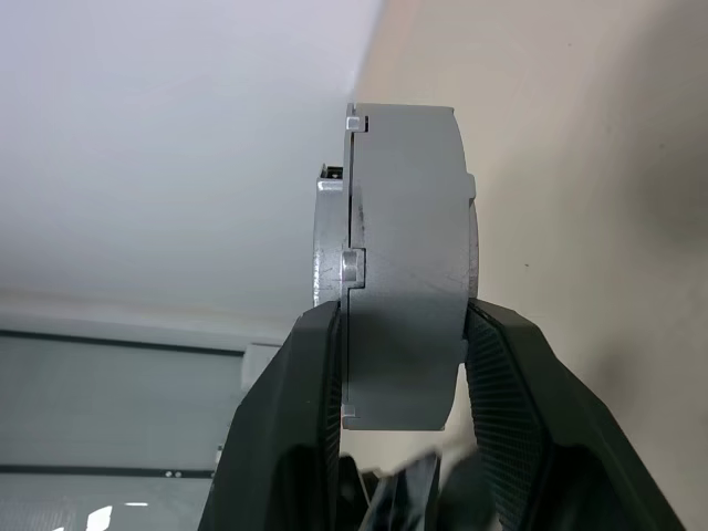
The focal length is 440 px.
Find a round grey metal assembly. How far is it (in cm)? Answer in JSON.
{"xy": [394, 210], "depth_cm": 9.5}
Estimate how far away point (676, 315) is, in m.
0.155
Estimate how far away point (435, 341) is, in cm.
9.2
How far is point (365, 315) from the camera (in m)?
0.090
